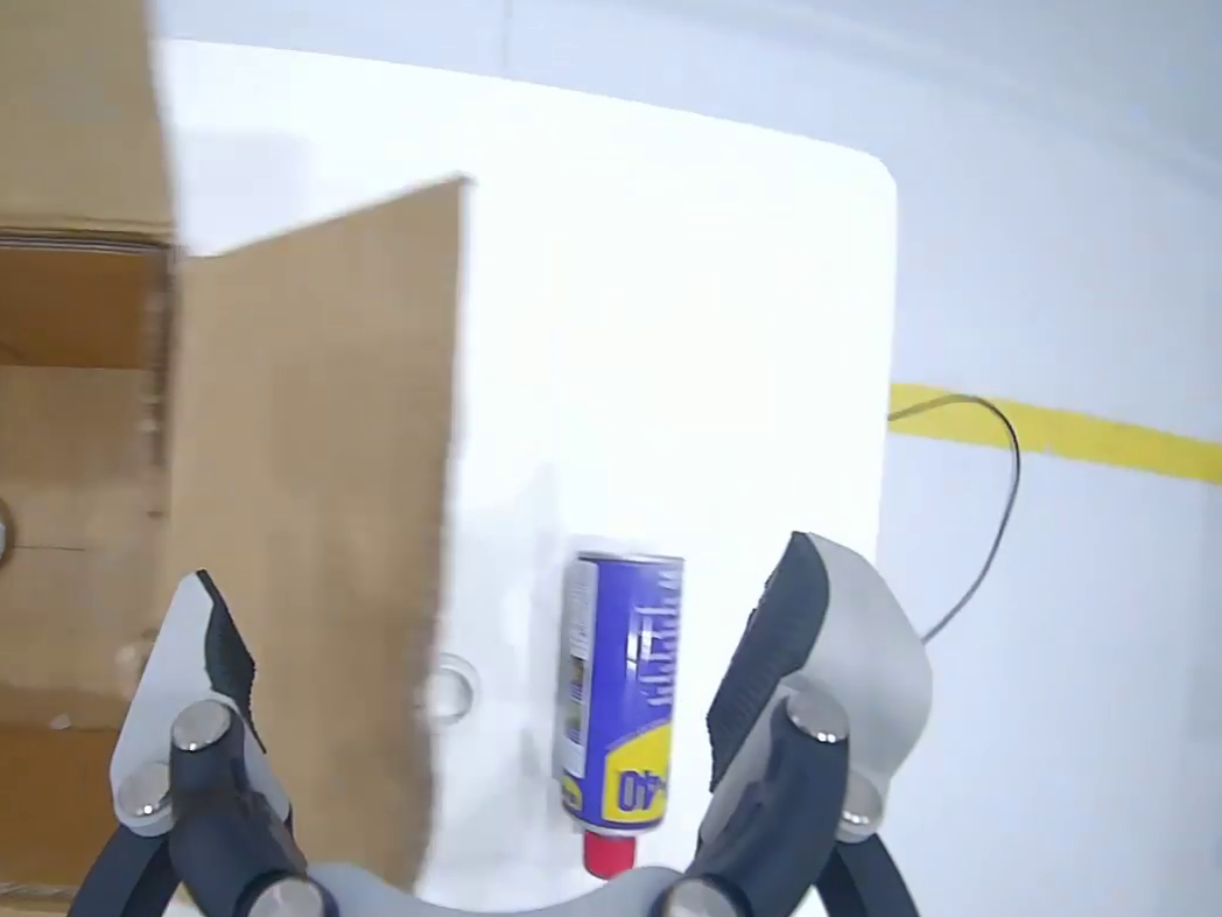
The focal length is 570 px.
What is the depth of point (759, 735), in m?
0.074
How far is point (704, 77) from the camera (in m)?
1.046
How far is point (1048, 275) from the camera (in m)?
1.139
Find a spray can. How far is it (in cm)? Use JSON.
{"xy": [618, 597], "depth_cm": 32.4}
